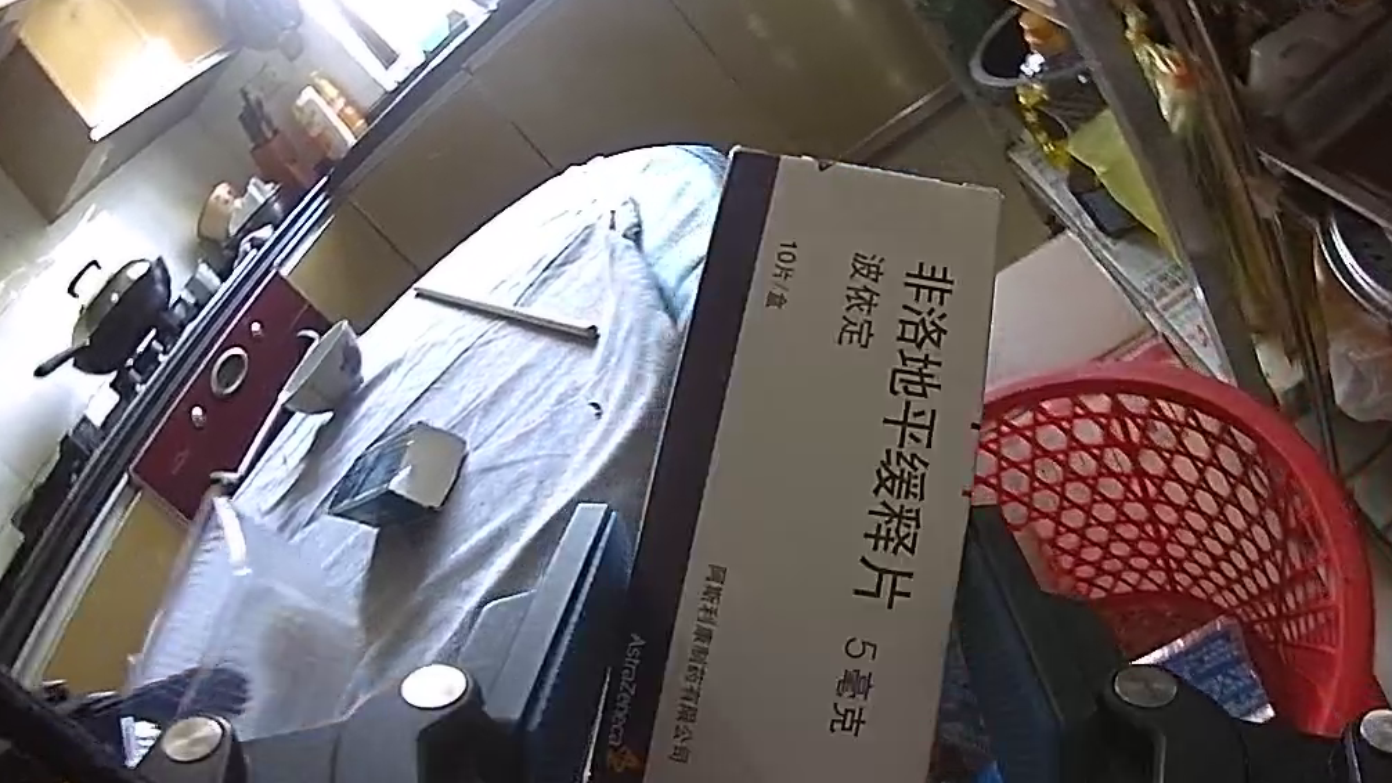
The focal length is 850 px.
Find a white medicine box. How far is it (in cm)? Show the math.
Pixel: (821, 544)
Opposite edges: (638, 538), (954, 599)
Size in the image = √((954 − 638)² + (599 − 538)²) = 322 px
Physical size ≈ 4.2 cm
Depth = focal length × physical size / size in the image = 850 × 4.2 / 322 = 11.1 cm
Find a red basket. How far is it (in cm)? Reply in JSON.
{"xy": [1208, 502], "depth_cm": 30.0}
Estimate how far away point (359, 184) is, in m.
1.74
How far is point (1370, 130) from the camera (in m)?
0.40
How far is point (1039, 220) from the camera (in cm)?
129.5
